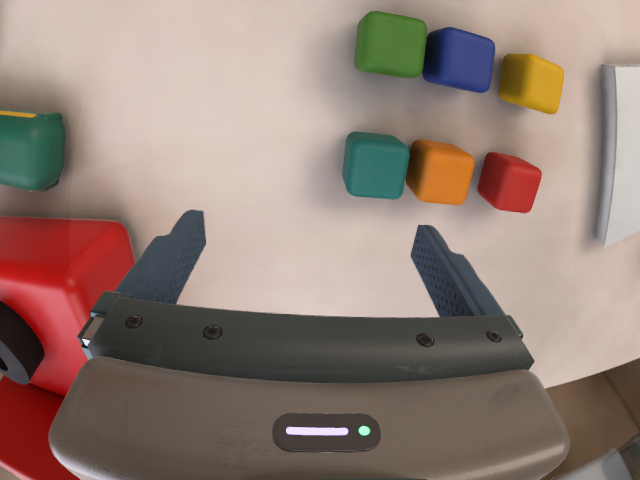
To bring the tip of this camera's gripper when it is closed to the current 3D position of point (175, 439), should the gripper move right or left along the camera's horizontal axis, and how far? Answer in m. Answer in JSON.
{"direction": "left", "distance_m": 0.020}

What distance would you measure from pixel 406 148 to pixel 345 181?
57mm

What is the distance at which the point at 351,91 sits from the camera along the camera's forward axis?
0.828ft

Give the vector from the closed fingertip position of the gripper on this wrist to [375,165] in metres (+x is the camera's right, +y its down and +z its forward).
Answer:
(0.047, -0.054, 0.074)

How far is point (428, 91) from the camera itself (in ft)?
0.828

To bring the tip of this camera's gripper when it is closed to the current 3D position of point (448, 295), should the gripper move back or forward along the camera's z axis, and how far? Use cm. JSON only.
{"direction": "back", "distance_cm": 4.3}

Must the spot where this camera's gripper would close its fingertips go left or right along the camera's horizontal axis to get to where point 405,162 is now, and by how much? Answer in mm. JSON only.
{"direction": "right", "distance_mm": 71}

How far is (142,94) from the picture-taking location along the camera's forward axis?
0.790 feet

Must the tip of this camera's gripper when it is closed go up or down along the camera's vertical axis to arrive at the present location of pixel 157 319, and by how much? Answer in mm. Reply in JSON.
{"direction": "down", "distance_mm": 23}

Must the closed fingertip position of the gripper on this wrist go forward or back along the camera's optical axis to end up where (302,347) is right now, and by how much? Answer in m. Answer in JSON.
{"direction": "back", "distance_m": 0.096}

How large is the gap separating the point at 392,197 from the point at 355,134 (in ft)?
0.197

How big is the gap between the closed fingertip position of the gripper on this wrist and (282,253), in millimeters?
170

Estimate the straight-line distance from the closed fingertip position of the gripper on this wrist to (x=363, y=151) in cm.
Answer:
10.0

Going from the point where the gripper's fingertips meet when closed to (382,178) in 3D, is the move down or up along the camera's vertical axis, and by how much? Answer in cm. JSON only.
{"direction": "up", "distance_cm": 4.5}

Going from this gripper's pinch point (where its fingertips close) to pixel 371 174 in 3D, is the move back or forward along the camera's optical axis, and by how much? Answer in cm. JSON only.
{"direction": "forward", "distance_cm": 7.7}

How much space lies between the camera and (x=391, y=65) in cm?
20.0

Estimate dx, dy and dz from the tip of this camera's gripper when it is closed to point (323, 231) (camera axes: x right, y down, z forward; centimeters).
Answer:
(0.8, -0.5, 15.5)

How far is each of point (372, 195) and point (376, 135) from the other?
0.052m

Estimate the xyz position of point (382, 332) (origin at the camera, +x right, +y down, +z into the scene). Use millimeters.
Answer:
(15, 22, 74)

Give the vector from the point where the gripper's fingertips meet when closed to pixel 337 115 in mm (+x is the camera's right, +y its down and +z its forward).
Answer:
(20, -105, 99)
